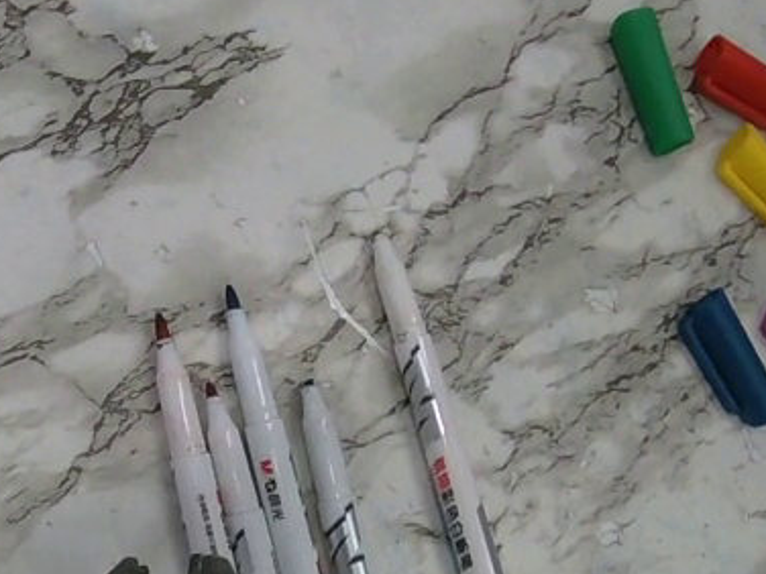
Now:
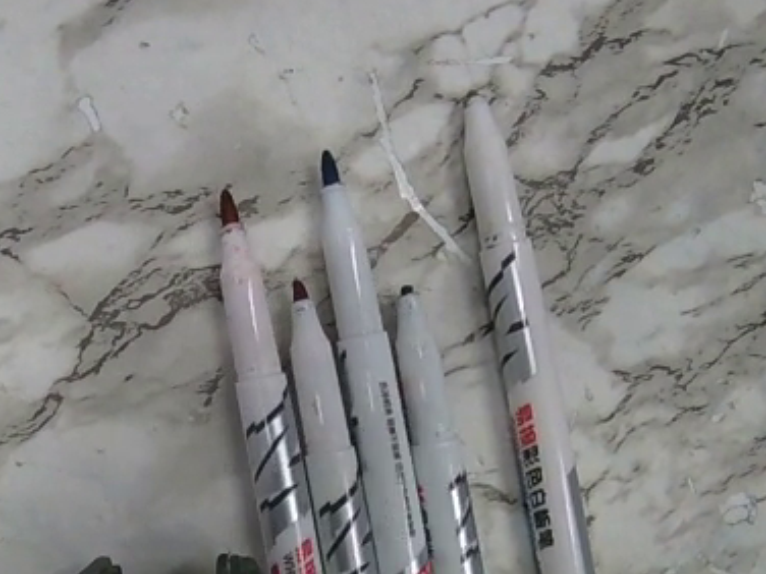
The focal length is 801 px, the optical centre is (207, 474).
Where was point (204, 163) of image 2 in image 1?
[183, 288]
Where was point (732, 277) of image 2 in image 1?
[580, 358]
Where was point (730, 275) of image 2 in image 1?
[578, 357]
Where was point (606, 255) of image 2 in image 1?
[486, 345]
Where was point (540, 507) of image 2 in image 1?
[460, 537]
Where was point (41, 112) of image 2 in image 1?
[58, 254]
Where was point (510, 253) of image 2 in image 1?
[416, 345]
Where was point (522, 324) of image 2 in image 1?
[430, 397]
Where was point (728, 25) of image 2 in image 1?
[551, 181]
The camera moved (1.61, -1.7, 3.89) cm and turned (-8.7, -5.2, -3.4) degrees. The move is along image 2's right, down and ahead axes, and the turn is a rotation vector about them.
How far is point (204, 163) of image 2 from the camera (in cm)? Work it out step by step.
In image 1: (183, 288)
Lens distortion: small
Without the rotation = (183, 288) rotated by (8.7, 5.2, 3.4) degrees = (272, 155)
Parallax in x = 272 − 204 = 68 px
Pixels from centre = 272 − 207 = 65 px
Depth = (focal length × move right − pixels from centre × move ahead) ÷ parallax = (801 × 1.61 − 65 × 3.89) ÷ 68 = (1289.61 − 252.85) ÷ 68 = 1036.76 ÷ 68 = 15.2 cm
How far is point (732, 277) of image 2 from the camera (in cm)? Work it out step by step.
In image 1: (580, 358)
Lens distortion: too large to triangulate
Depth by eye ≈ 17.2 cm
